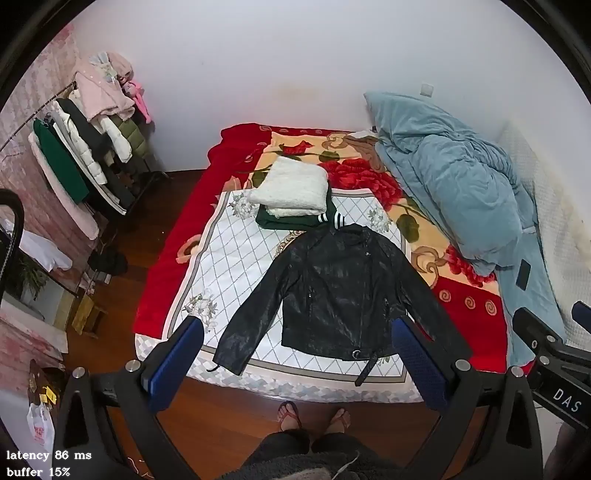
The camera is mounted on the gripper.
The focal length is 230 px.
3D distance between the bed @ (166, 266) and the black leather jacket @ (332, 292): 80.5 centimetres
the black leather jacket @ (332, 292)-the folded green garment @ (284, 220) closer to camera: the black leather jacket
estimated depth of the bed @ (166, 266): 100.3 centimetres
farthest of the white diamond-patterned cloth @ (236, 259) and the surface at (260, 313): the white diamond-patterned cloth @ (236, 259)
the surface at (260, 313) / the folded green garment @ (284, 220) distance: 45.4 centimetres
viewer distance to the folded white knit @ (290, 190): 99.8 centimetres
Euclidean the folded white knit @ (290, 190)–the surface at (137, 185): 217.2 centimetres
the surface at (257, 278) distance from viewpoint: 97.4 centimetres
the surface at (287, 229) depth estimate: 109.8 centimetres
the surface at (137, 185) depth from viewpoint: 209.9 centimetres
